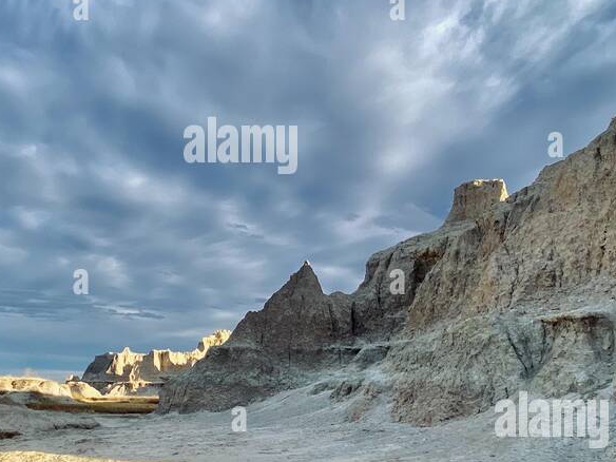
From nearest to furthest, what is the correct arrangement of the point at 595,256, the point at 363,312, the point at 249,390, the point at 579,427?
the point at 579,427, the point at 595,256, the point at 249,390, the point at 363,312

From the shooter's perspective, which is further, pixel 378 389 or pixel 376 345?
pixel 376 345

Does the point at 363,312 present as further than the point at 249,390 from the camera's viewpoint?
Yes

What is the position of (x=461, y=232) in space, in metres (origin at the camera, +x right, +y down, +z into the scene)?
(9.91, 0.02, 41.92)

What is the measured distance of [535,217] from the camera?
31.6 m

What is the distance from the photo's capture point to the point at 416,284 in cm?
5621

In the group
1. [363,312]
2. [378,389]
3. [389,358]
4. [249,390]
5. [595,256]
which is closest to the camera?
[595,256]

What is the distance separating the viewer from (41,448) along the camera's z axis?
24.2 m

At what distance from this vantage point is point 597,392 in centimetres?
2189

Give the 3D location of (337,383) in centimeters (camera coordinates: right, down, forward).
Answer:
(167, 987, 4096)

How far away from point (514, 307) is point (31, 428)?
27.7m

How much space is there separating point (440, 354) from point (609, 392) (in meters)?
8.49

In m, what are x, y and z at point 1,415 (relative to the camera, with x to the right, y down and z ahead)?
(-19.30, 11.54, 37.11)

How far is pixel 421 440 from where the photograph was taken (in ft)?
75.3

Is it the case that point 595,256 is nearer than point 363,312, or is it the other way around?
point 595,256

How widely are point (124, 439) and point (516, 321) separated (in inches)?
732

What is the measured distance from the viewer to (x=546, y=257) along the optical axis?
29.0m

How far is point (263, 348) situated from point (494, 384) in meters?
30.3

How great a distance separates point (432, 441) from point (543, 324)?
23.9 feet

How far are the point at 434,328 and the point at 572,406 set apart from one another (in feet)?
50.5

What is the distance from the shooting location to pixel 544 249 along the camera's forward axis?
29.5 meters

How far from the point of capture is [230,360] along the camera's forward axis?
2012 inches

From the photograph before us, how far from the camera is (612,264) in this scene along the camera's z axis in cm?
2588
